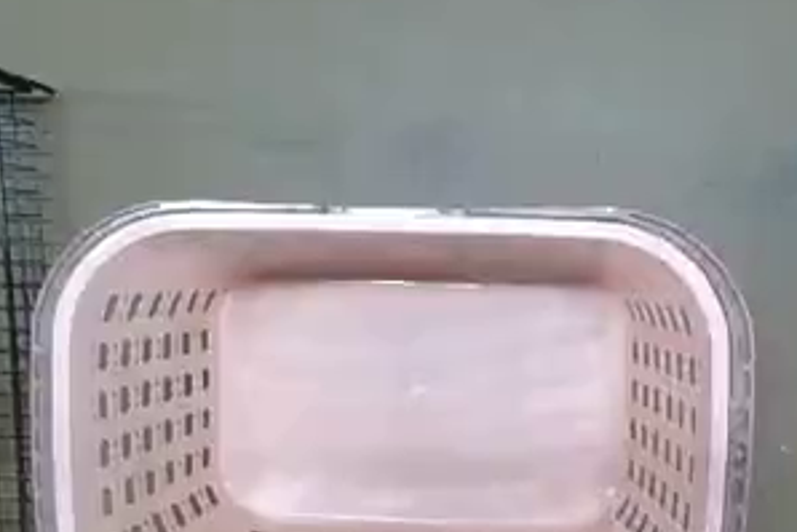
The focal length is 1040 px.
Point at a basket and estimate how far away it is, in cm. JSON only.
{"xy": [362, 439], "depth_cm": 60.2}
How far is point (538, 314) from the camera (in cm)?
59.2
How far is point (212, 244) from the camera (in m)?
0.466
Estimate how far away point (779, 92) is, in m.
0.580
